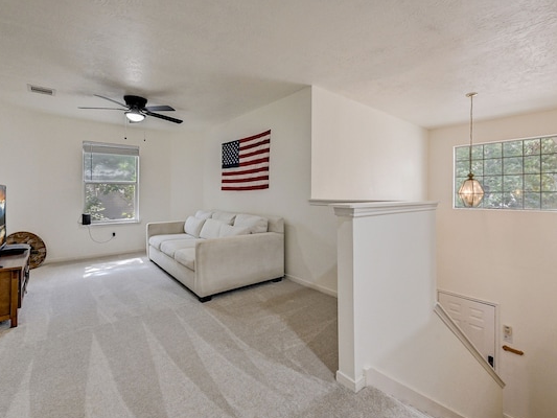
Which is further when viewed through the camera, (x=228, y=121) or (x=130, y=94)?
(x=228, y=121)

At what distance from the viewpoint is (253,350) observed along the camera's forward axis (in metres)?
2.15

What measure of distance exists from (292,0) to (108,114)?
401 centimetres

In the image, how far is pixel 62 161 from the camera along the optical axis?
4972 mm

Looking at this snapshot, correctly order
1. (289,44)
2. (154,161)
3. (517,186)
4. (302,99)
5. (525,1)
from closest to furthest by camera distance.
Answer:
(525,1) < (289,44) < (302,99) < (517,186) < (154,161)

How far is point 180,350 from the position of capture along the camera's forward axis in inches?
85.3

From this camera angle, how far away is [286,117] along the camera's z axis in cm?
377

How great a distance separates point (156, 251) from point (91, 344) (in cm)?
223

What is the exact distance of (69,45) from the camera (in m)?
2.57

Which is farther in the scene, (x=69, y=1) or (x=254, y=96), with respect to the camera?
(x=254, y=96)

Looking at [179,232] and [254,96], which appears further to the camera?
[179,232]

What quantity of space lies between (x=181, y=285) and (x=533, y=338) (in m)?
5.16

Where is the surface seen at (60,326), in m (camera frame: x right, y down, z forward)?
(-1.91, 1.03, 2.58)

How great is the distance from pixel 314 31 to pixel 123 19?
1.47 m

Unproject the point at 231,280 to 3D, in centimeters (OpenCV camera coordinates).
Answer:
(-53, 83, 329)

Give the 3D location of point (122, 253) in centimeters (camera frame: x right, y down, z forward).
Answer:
(-297, 84, 557)

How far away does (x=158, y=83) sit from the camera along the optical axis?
11.1ft

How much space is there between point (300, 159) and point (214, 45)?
159 centimetres

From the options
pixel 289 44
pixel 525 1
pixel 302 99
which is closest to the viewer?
pixel 525 1

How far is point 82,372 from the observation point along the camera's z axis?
1931 millimetres

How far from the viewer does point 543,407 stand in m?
3.91

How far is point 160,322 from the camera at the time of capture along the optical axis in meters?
2.63

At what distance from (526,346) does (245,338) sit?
4549 millimetres
